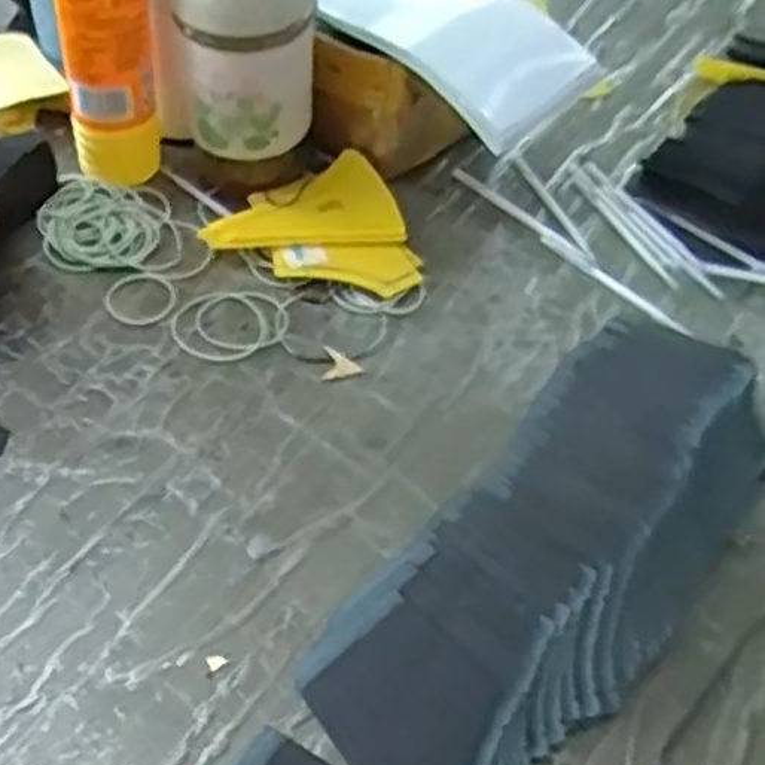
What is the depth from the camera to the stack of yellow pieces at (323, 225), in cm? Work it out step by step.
Edge pixels: (210, 249), (376, 170)
Physical size across the view ≈ 11.4 cm
Size in pixels = sqrt((376 - 210)^2 + (249 - 170)^2) = 184 px
Focal length ≈ 960 px
Distance = focal length * physical size / size in pixels = 960 * 11.4 / 184 = 59.5 cm
